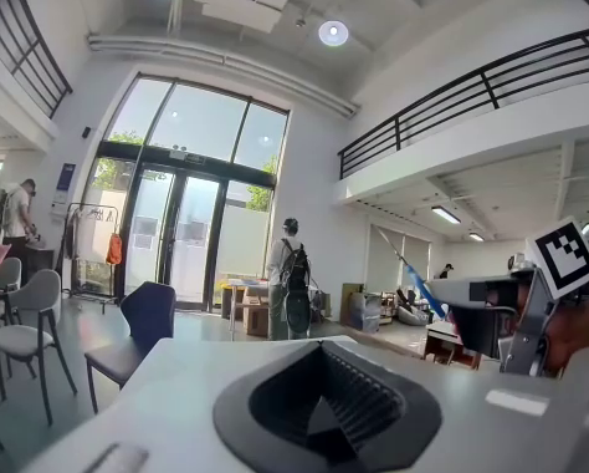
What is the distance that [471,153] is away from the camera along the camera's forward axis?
4.764 feet

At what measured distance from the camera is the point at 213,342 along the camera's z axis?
1.839 ft

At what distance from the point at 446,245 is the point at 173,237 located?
7892 mm

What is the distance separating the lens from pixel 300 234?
374.8 cm

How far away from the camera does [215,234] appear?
3.317m

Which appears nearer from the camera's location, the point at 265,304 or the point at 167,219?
the point at 265,304

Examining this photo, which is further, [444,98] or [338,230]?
[338,230]

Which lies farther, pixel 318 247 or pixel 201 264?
pixel 318 247

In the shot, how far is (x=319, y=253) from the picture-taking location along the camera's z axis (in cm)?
389.7

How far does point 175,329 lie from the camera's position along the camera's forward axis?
2238mm

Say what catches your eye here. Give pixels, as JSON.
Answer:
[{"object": "scissors", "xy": [423, 289]}]

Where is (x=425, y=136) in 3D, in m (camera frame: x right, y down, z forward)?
(1.924, -1.572, 2.273)

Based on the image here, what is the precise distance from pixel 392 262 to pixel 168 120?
633.5cm

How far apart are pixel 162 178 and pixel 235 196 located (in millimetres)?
1385

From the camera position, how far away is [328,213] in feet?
13.342

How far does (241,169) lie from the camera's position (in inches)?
141.03

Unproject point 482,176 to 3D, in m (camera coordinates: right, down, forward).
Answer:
(2.788, -0.993, 1.967)

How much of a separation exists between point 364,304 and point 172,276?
3.712 metres
